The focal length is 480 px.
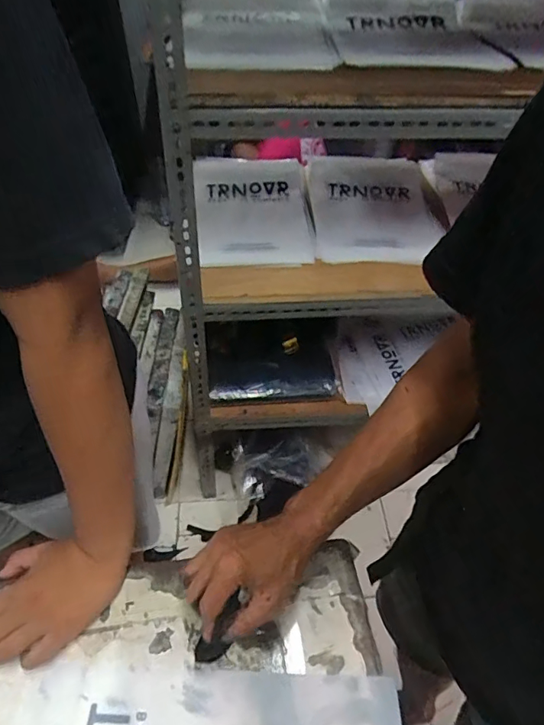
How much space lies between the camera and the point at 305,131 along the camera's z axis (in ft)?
2.139

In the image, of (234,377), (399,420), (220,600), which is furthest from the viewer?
(234,377)

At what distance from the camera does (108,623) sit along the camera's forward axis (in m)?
0.489

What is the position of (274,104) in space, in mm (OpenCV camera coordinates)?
(4, -339, 629)

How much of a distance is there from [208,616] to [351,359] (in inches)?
35.18

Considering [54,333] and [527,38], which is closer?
[54,333]

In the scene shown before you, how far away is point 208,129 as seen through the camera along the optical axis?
25.42 inches

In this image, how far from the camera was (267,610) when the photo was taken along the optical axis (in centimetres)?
41.7

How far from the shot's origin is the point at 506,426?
395 millimetres

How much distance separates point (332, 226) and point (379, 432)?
0.684 metres

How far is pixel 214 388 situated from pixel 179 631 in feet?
2.266

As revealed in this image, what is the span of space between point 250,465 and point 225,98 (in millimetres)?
967

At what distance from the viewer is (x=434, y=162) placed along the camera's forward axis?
113.4 centimetres

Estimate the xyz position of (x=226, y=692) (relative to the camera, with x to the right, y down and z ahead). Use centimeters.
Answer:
(-4.3, 31.3, 45.3)

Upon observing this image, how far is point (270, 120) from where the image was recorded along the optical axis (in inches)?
24.78

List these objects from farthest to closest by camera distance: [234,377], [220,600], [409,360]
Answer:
[409,360] > [234,377] > [220,600]

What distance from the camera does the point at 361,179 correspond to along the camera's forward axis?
1.116 m

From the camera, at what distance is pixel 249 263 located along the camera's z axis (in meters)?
0.952

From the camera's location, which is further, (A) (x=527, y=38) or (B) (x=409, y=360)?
(B) (x=409, y=360)

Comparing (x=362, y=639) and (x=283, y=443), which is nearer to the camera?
(x=362, y=639)

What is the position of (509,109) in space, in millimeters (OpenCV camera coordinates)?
(331, -353, 668)

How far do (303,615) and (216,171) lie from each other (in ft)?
3.028

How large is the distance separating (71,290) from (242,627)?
32.3 cm
